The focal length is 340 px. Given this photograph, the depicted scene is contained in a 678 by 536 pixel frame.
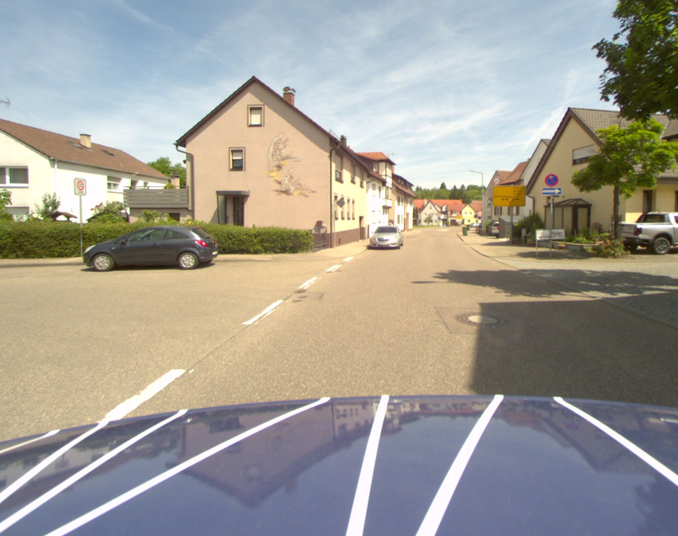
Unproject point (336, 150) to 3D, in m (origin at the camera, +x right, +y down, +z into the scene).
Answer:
(-0.02, -6.55, 18.34)

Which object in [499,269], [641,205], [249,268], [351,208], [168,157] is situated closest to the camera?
[499,269]

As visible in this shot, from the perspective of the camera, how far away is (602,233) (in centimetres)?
1508

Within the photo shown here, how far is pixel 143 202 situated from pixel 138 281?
41.2 ft

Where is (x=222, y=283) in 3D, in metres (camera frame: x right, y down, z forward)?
(-3.15, 0.37, 10.11)

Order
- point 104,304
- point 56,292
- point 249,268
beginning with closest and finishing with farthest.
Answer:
point 104,304 < point 56,292 < point 249,268

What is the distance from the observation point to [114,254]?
11.9m

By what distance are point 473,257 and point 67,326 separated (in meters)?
13.5

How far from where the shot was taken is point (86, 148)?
30.0 metres

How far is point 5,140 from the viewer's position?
79.0 ft

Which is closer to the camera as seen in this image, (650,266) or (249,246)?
(650,266)

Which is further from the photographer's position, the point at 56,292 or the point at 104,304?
the point at 56,292

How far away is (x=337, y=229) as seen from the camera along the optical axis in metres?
20.4

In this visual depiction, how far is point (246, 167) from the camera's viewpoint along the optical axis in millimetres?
19568

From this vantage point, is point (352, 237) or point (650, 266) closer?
point (650, 266)

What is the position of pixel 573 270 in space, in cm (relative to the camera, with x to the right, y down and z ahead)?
(762, 13, 1003)

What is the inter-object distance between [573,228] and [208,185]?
21.1 meters

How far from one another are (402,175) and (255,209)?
3412 cm

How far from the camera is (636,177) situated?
1225cm

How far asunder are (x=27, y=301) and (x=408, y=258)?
36.0 ft

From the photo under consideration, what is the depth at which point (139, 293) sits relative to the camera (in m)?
9.19

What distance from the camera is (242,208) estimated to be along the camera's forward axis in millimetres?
20268

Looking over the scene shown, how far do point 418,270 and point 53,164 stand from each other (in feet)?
85.5
